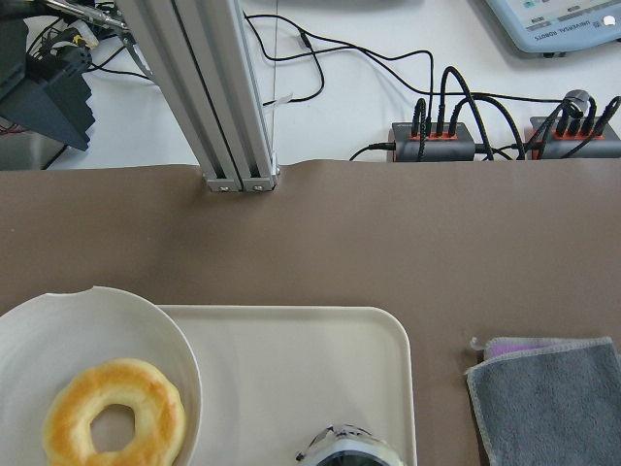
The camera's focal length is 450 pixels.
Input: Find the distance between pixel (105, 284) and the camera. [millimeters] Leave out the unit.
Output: 415
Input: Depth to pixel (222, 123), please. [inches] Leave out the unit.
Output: 13.6
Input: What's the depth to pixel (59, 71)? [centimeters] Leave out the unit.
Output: 53.1
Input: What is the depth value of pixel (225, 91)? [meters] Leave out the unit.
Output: 0.313
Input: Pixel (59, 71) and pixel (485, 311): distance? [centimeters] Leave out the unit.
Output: 53.9
